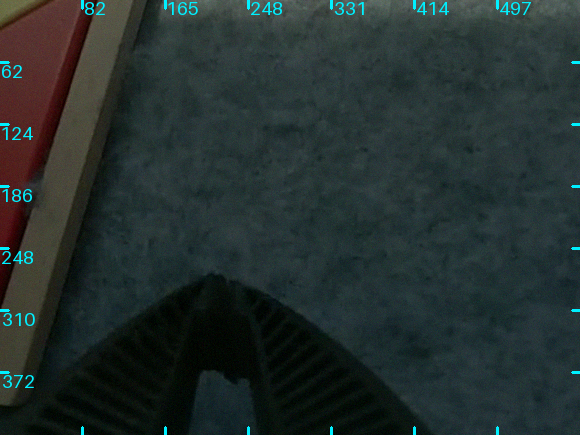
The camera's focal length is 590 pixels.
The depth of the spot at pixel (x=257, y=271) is 5.7 inches.
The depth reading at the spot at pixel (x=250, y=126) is 5.9 inches.
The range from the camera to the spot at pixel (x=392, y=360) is 5.5 inches.
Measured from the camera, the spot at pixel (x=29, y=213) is 5.4 inches away.
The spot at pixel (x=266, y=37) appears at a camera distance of 6.1 inches.
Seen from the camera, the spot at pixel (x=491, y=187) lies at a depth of 5.8 inches.
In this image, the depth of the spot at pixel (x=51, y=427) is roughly 3.3 inches.
